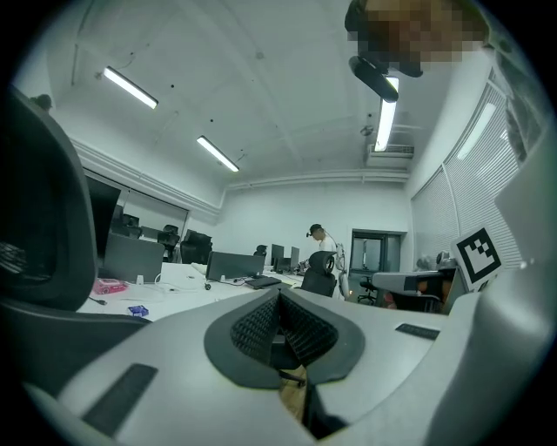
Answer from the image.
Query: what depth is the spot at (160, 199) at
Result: Maybe 281.3 cm.
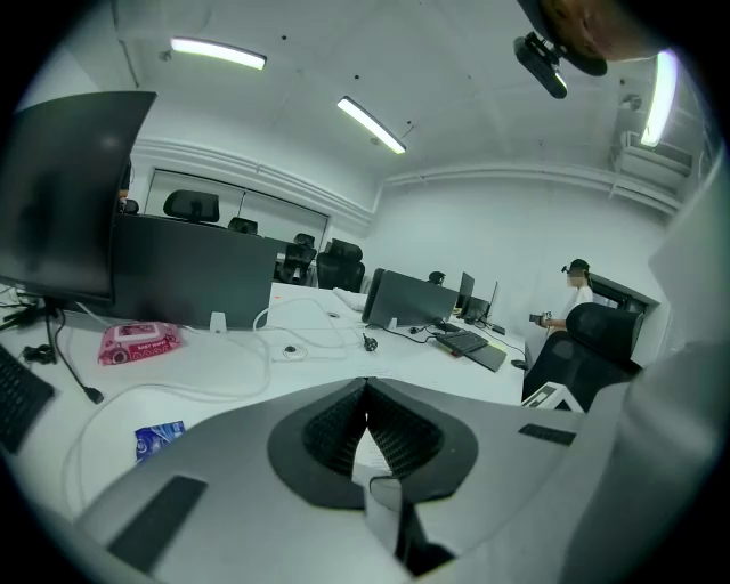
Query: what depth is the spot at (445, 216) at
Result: Maybe 263.2 cm.
